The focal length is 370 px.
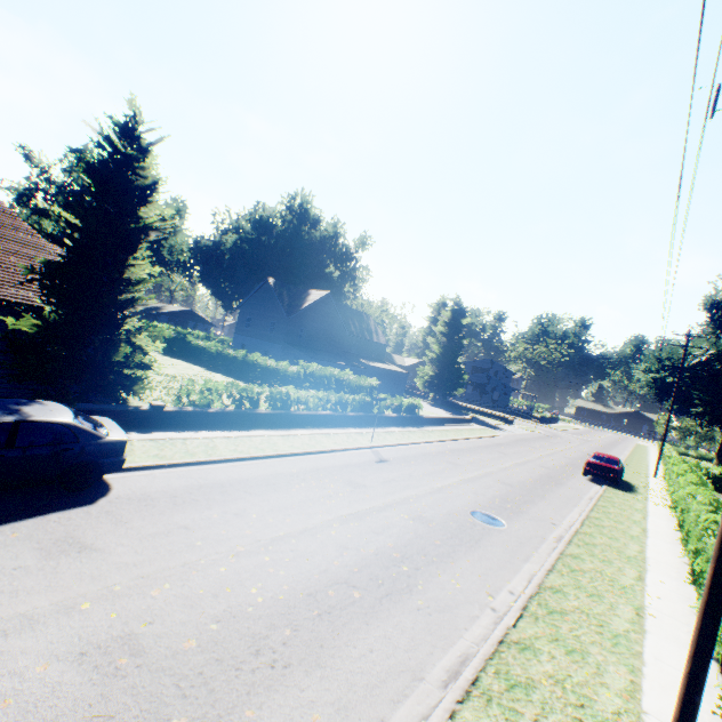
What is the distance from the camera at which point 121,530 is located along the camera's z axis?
23.1 feet

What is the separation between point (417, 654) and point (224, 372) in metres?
31.2

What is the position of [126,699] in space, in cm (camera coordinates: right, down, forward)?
(-260, 376, 405)

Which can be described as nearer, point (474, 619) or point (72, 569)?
point (72, 569)

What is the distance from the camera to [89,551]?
20.6 ft

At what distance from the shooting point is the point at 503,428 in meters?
39.3

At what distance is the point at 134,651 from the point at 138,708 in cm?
79

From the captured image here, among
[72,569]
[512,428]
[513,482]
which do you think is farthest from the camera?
[512,428]

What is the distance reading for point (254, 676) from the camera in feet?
15.3

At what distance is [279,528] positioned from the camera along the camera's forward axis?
27.7 feet

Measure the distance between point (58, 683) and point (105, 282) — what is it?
38.2ft

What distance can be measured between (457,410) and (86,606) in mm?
48024

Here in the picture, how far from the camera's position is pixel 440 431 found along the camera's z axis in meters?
27.7

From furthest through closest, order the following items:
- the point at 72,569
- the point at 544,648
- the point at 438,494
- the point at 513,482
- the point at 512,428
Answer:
1. the point at 512,428
2. the point at 513,482
3. the point at 438,494
4. the point at 544,648
5. the point at 72,569

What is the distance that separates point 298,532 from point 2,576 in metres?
4.95

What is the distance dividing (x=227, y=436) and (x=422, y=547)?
28.2 feet

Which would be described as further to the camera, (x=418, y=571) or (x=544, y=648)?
(x=418, y=571)

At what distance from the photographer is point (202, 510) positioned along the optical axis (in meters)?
8.48

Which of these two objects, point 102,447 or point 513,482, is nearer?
point 102,447

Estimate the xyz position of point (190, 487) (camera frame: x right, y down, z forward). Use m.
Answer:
(-4.43, 3.29, 9.50)

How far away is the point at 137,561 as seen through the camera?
6.27 metres

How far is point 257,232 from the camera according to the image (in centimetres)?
5991

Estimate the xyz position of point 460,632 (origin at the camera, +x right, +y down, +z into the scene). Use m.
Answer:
(1.75, 4.74, 6.35)
